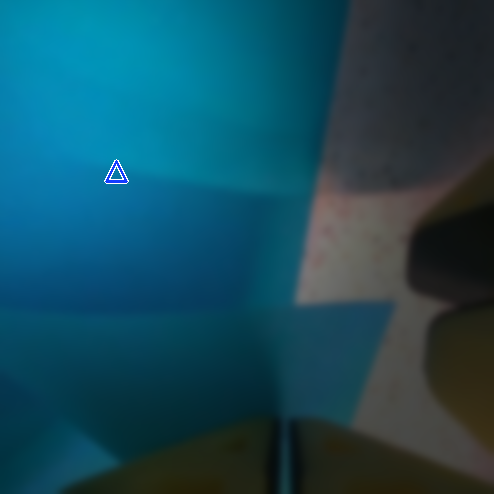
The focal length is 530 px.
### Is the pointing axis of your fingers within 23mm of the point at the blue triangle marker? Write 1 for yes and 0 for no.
0

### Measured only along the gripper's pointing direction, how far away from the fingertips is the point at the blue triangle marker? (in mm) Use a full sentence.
In the gripper's forward direction, the gap from the tips to the point at the blue triangle marker measures 15mm.

